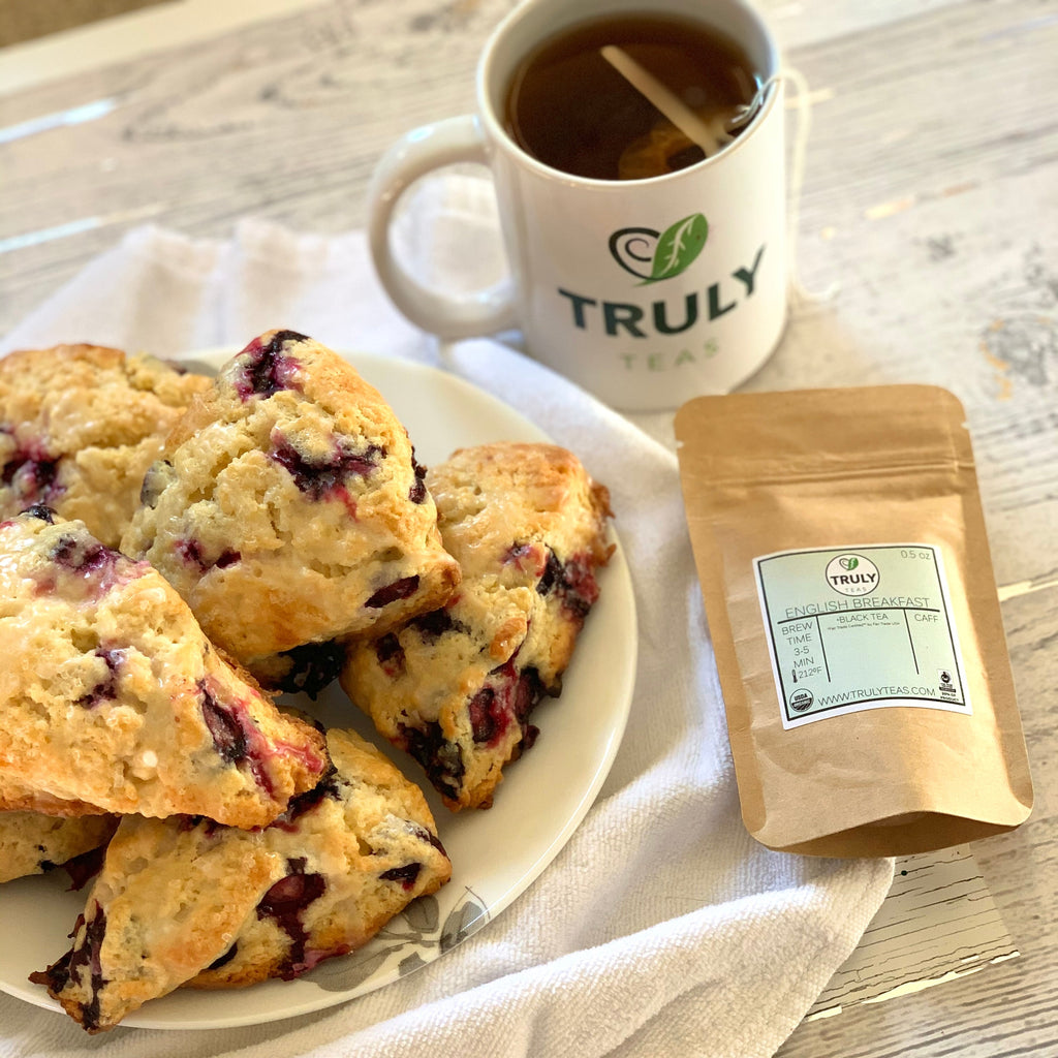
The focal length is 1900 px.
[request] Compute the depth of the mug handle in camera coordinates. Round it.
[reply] 56 centimetres
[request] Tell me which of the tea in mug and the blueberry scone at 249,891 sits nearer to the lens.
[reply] the blueberry scone
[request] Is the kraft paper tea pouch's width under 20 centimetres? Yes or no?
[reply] yes
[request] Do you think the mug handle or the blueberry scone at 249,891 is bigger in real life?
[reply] the blueberry scone
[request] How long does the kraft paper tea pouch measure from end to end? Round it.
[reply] 13 centimetres
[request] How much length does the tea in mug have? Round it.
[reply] 7 centimetres
